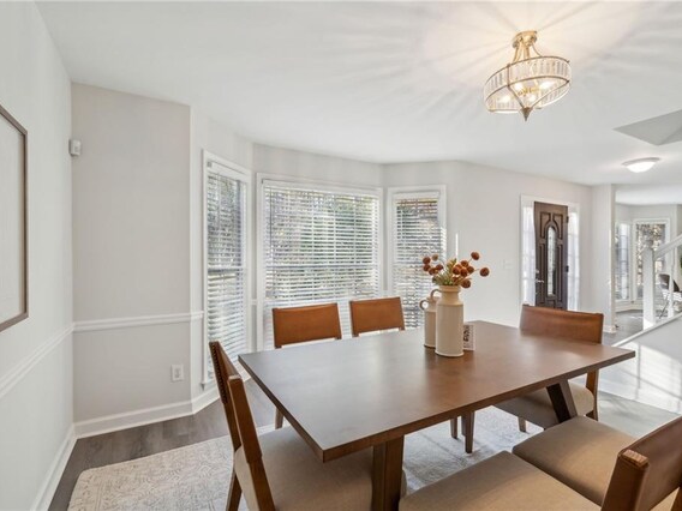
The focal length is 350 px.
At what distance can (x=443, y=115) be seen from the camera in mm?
2851

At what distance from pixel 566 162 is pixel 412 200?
197 centimetres

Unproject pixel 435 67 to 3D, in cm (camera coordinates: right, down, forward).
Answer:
(57, -114, 210)

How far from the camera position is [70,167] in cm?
232

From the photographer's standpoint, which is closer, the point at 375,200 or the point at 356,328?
the point at 356,328

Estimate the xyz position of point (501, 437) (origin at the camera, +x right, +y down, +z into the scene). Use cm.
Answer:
(111, 125, 238)

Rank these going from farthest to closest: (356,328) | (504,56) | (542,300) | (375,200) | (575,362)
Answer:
1. (542,300)
2. (375,200)
3. (356,328)
4. (504,56)
5. (575,362)

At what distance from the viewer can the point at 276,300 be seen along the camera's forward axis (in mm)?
3688

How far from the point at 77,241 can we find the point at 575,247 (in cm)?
654

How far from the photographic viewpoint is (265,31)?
5.85 ft

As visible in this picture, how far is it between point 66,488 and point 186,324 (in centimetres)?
113

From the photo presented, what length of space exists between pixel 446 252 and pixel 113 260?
3.36 meters

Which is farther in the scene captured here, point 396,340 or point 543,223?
point 543,223

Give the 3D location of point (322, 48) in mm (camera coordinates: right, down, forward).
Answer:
(-103, -1148, 1920)

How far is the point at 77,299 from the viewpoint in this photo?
2358 millimetres

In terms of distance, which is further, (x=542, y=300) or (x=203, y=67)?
(x=542, y=300)

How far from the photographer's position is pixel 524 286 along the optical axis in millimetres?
4788

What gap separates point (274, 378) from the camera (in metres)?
1.44

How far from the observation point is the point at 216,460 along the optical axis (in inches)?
84.1

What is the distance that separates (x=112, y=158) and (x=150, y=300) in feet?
3.42

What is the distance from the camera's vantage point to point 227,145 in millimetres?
3174

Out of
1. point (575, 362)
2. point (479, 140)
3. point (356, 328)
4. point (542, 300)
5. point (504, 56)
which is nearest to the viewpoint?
point (575, 362)

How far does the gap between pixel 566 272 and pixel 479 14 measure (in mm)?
5043
